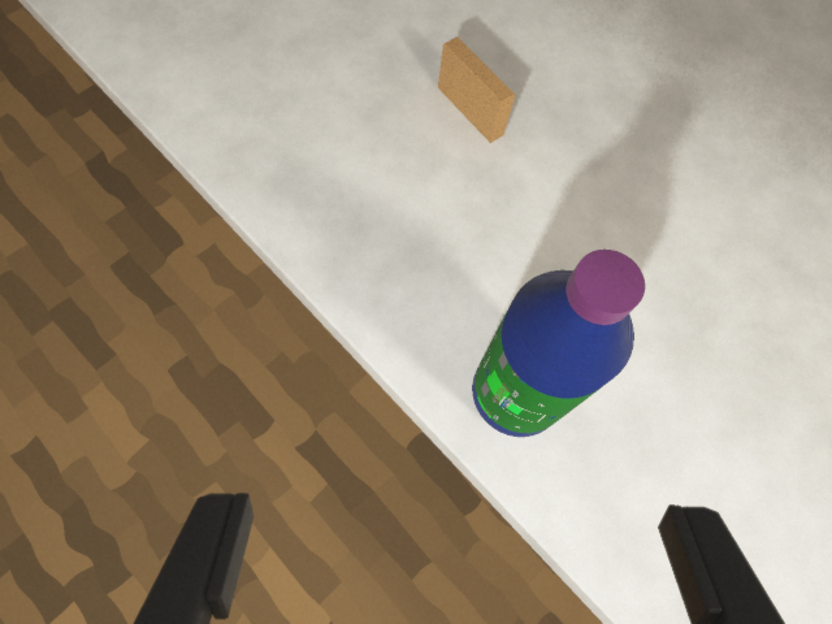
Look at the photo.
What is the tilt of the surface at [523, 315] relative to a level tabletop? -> 62 deg
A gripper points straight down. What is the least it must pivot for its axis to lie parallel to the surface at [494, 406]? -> 0 deg
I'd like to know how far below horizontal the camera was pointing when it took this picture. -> 67 deg
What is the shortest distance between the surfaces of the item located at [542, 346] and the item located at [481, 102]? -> 7.1 inches
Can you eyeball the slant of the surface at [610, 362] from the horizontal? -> 62 deg
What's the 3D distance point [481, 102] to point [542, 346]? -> 10.5 inches
